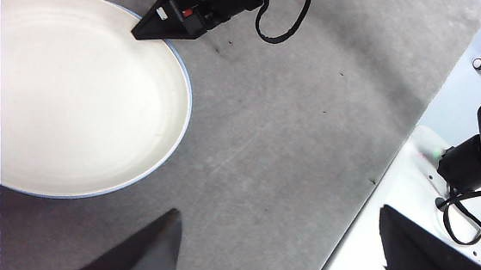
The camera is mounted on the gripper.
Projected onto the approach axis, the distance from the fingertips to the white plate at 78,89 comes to 9.1 inches.
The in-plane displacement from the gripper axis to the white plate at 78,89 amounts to 7.1 inches left and 0.9 inches down.
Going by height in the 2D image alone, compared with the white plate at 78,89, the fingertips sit lower.
